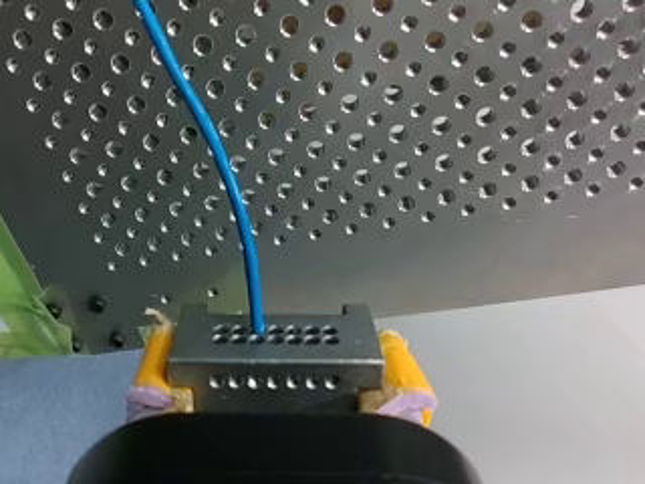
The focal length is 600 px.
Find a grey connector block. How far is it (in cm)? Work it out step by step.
Position in the image: (273, 349)
Opposite edges: (170, 357), (381, 357)
Size in pixels = 381 − 170 = 211 px
True size ≈ 3.9 cm
Depth = focal length × true size ÷ size in pixels = 600 × 3.9 ÷ 211 = 11.1 cm
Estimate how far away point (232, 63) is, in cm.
27.8
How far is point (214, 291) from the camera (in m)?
0.361
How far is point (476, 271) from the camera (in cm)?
33.5
